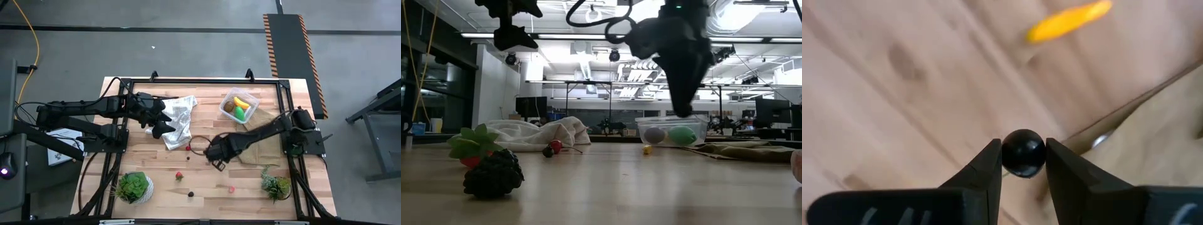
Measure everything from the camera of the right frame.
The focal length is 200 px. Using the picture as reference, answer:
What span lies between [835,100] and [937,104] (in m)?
0.08

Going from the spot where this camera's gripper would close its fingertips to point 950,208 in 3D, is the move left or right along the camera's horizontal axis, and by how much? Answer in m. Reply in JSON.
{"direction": "left", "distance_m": 0.020}

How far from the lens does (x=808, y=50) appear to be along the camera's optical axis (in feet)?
0.48

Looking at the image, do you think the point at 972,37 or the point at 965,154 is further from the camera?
the point at 965,154

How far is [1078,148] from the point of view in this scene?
190mm

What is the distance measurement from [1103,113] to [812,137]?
0.25 metres

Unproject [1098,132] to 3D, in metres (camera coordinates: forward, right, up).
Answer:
(0.189, 0.086, -0.018)

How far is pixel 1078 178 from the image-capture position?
64mm

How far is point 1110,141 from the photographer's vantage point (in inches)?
7.15

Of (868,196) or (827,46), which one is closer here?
(868,196)

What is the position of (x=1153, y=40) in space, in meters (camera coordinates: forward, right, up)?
(0.172, 0.126, 0.063)

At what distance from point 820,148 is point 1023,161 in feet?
0.57

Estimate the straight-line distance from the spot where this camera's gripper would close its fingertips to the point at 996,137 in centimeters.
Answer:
7.3

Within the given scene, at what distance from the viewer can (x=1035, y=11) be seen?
15.7 centimetres

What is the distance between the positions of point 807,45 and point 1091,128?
9.26 inches

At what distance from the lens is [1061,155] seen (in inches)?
3.25

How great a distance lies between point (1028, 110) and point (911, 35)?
0.11 metres

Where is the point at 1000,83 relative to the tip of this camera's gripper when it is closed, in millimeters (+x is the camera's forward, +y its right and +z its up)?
(59, -15, 43)

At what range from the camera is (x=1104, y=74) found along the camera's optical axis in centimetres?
17.6

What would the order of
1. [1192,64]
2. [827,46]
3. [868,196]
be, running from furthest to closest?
[1192,64] → [827,46] → [868,196]

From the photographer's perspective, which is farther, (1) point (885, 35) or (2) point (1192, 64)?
(2) point (1192, 64)

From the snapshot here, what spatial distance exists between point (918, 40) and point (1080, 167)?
14.4cm

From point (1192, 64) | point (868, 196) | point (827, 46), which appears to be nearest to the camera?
point (868, 196)

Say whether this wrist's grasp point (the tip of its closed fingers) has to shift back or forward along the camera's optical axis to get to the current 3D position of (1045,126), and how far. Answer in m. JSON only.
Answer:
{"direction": "forward", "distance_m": 0.073}

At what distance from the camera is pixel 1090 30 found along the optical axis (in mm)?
165

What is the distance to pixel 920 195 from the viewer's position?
0.04m

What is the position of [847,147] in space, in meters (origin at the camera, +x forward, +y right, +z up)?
(0.168, -0.132, -0.028)
